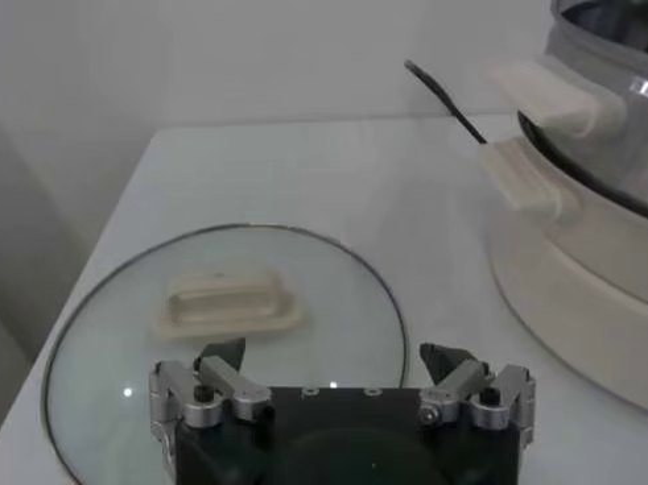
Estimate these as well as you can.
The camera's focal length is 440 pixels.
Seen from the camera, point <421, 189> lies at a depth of 21 inches.
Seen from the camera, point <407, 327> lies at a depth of 14 inches.
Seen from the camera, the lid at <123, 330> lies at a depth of 14 inches.
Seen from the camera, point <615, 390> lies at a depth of 12 inches.
